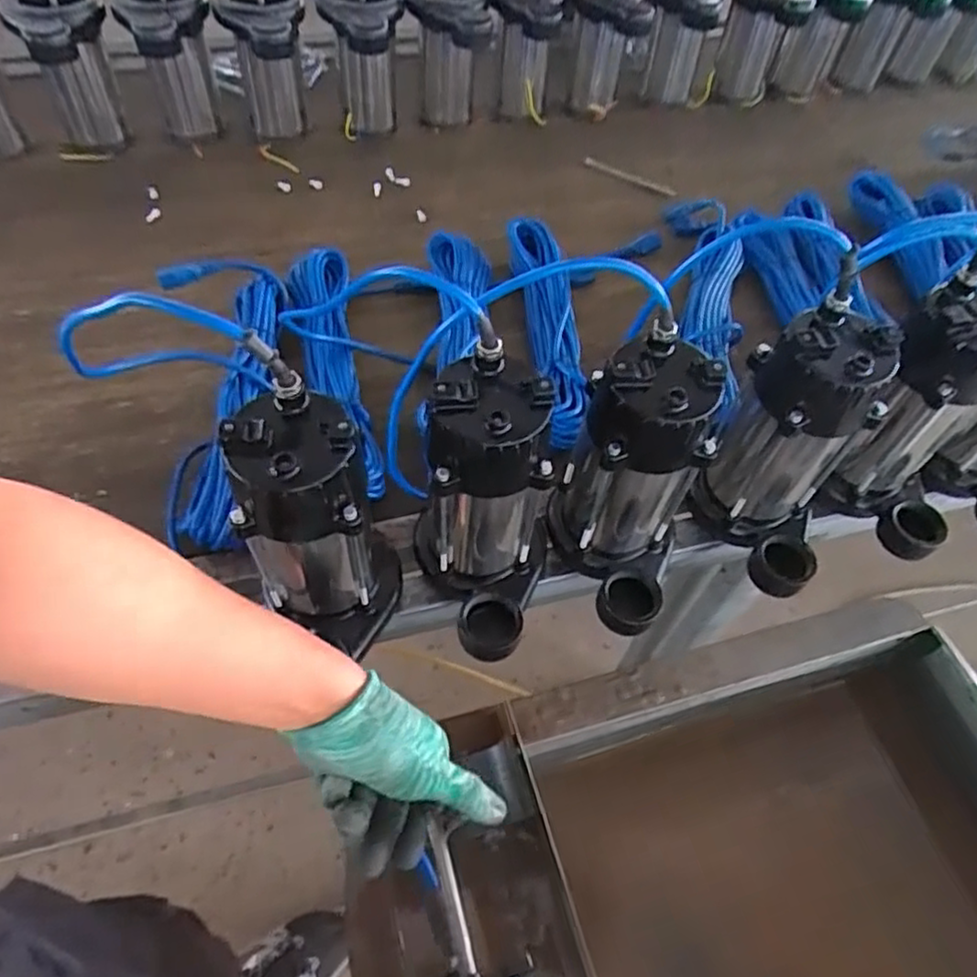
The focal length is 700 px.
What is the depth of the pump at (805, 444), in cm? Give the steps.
Endpoints: (870, 319), (755, 587)
Physical size ≈ 25.8 cm
Size in pixels = √((870 - 755)² + (587 - 319)²) = 292 px
Depth = focal length · physical size / size in pixels = 700 · 25.8 / 292 = 61.8 cm
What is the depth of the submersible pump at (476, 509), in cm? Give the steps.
Endpoints: (498, 336), (467, 654)
Physical size ≈ 25.7 cm
Size in pixels = √((498 - 467)² + (654 - 336)²) = 320 px
Depth = focal length · physical size / size in pixels = 700 · 25.7 / 320 = 56.2 cm
